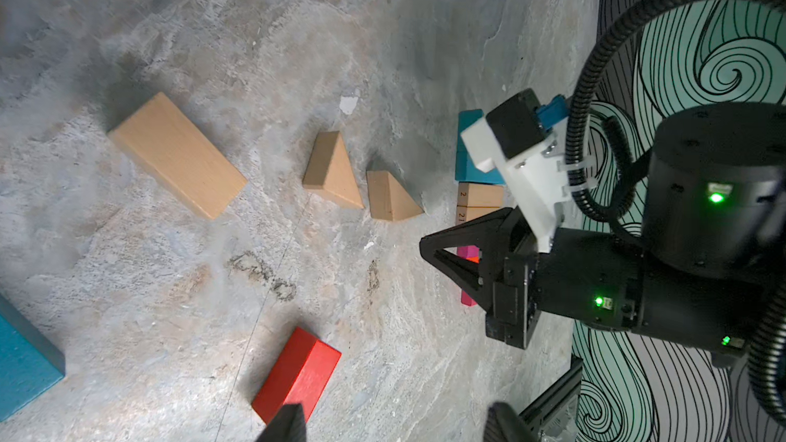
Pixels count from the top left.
When swapping the red block at pixel <307, 360> and the wooden block at pixel <157, 134>, which object travels toward the right of the frame: the red block at pixel <307, 360> or the wooden block at pixel <157, 134>?

the wooden block

Were the small teal block at pixel <4, 367> swapped with the tan block at pixel <394, 206>, would the small teal block at pixel <4, 367> move toward the left side of the frame?

no

Which side of the small teal block at pixel <4, 367> would I tap, left or right as seen in the image, to move it farther from the tan block at pixel <394, 206>?

right

If the camera fired its flash, would the red block at pixel <307, 360> catch less of that light than the small teal block at pixel <4, 367>?

yes

In a mirrored copy of the camera image, which side of the wooden block at pixel <157, 134> would the red block at pixel <307, 360> appear on: left or right?

left

If the lens is focused on the small teal block at pixel <4, 367>, should I tell the photographer to turn the focus nearer or farther to sharpen the red block at pixel <307, 360>?

farther

